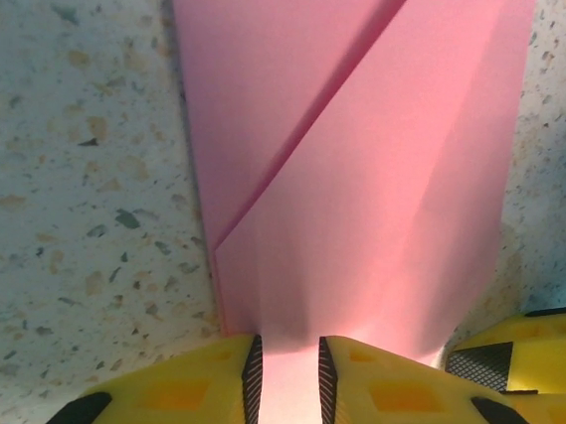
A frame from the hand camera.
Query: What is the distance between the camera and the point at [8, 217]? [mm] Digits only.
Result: 68
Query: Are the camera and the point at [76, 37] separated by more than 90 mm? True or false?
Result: false
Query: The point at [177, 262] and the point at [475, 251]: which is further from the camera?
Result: point at [475, 251]
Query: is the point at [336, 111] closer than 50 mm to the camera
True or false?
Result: false
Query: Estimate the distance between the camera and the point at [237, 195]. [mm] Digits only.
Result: 84
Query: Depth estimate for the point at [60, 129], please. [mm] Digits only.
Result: 67
